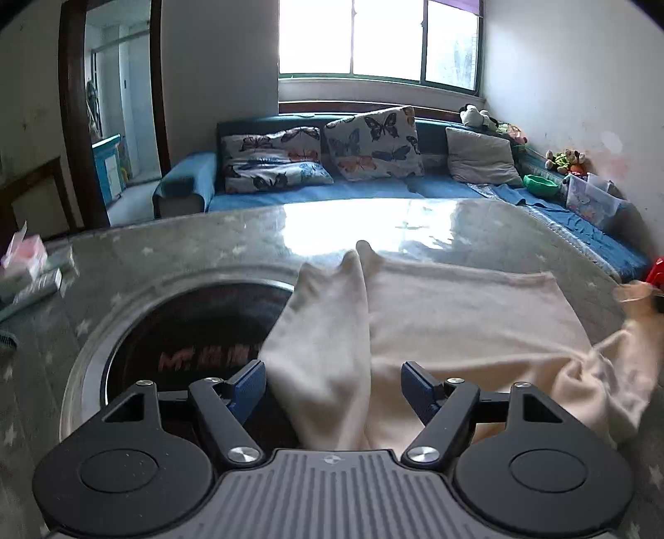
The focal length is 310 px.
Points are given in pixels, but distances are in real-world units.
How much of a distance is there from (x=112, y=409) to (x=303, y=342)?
0.652ft

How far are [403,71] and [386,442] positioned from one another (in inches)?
123.14

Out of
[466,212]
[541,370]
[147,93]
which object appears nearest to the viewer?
[541,370]

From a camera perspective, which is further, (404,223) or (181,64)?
(181,64)

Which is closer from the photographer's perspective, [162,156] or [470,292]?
[470,292]

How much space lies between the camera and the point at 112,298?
12.32 inches

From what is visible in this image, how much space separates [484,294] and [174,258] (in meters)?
0.41

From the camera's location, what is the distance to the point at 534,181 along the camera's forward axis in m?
1.70

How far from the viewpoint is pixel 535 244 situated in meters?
0.45

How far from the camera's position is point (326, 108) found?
2.04 meters

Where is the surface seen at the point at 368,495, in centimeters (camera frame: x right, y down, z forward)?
(0.7, 4.0, 5.0)

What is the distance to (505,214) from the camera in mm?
550

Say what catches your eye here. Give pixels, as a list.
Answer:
- round black glass panel [174, 332]

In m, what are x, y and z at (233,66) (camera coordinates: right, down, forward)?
(-0.643, -1.446, 1.513)

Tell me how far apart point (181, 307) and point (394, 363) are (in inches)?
9.04

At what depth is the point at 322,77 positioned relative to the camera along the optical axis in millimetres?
2254

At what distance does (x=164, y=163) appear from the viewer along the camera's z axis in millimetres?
1778

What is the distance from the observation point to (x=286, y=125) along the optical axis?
1731mm
